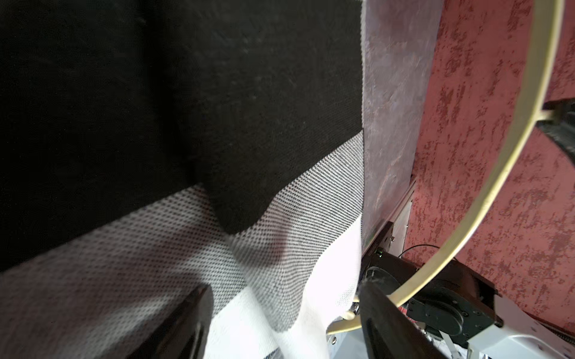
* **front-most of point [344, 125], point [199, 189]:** point [199, 189]
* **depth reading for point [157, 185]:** 7.5 cm
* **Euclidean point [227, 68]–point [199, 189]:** 4.8 cm
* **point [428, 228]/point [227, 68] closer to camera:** point [227, 68]
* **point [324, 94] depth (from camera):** 10.8 cm
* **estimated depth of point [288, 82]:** 8.8 cm
